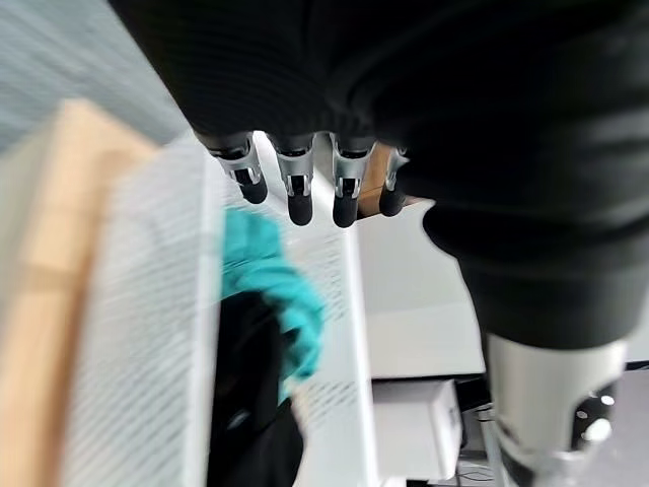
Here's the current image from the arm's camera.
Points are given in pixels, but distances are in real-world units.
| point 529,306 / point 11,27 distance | 32.0 inches |
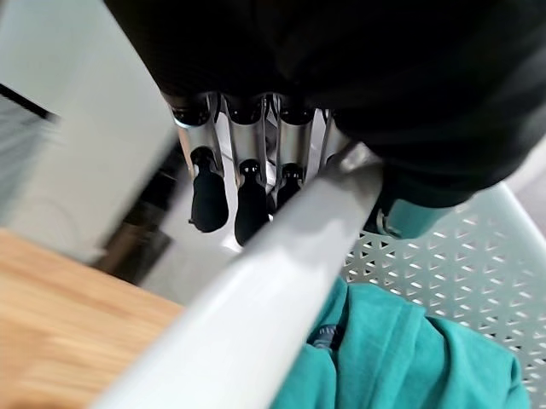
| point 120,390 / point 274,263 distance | 1.6 inches |
